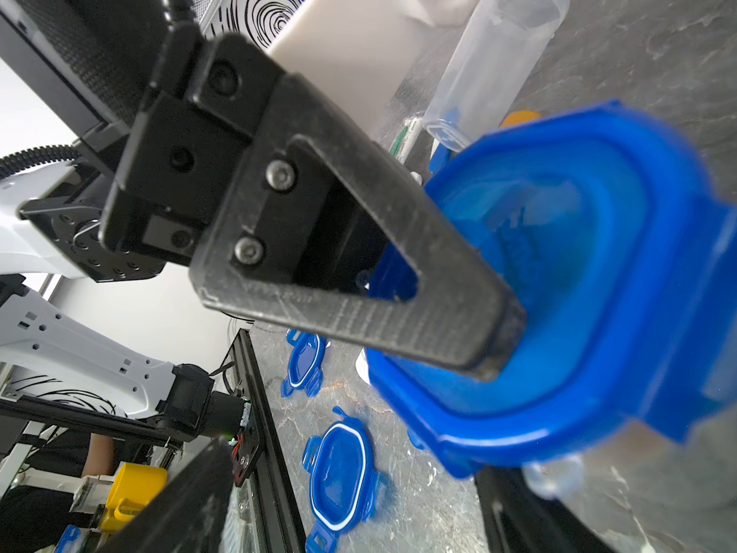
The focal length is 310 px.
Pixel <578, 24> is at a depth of 0.307 meters.
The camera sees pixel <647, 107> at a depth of 0.220 meters.
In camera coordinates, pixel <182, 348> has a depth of 0.740 meters.
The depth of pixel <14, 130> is 0.529 meters.
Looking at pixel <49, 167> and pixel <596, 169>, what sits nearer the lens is pixel <596, 169>.
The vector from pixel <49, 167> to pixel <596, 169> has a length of 0.281 meters.
